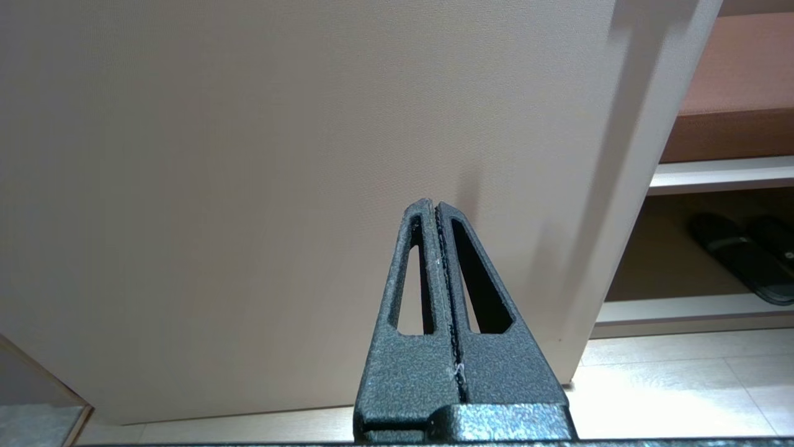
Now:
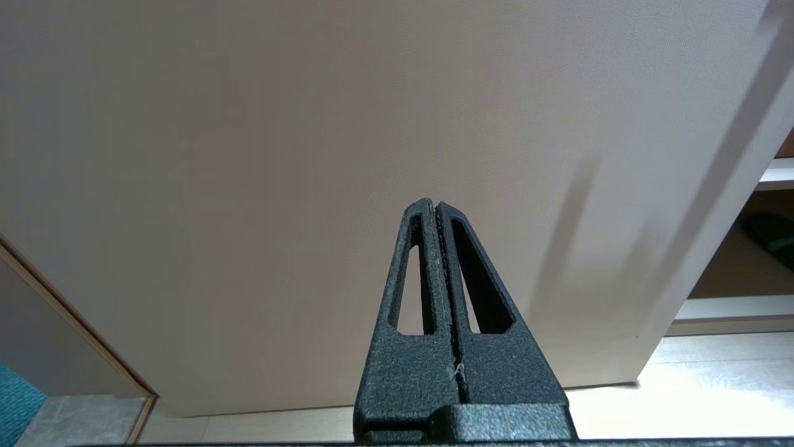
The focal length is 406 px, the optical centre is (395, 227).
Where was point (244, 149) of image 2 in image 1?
[125, 159]
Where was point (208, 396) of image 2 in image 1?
[141, 403]
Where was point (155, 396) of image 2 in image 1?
[90, 406]
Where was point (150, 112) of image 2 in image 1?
[22, 123]
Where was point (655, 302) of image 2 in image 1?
[572, 305]
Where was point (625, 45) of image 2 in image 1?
[483, 53]
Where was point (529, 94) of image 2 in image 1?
[397, 102]
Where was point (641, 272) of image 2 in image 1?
[550, 276]
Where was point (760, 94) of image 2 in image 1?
[628, 100]
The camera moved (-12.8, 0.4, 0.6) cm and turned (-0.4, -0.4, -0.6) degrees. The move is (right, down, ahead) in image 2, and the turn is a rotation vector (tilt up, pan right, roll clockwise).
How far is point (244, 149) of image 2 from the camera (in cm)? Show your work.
Match in image 1: (125, 159)
Lens distortion: small
With the camera's turn undone = (125, 159) rotated by (0.4, 0.4, 0.6) degrees = (129, 154)
Shift in x = 129 − 244 = -115 px
Pixels from centre = 129 − 395 = -266 px
Depth = (focal length × move right − pixels from centre × move ahead) / shift = (406 × (-12.8) − (-266) × 0.6) / (-115) = (-5196.8 − (-159.6)) / (-115) = -5037.2 / (-115) = 43.8 cm
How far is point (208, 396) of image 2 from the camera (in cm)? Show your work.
Match in image 1: (141, 403)
Lens distortion: small
With the camera's turn undone = (141, 403) rotated by (0.4, 0.4, 0.6) degrees = (144, 396)
Shift in x = 144 − 208 = -64 px
Pixels from centre = 144 − 395 = -251 px
Depth = (focal length × move right − pixels from centre × move ahead) / shift = (406 × (-12.8) − (-251) × 0.6) / (-64) = (-5196.8 − (-150.6)) / (-64) = -5046.2 / (-64) = 78.8 cm
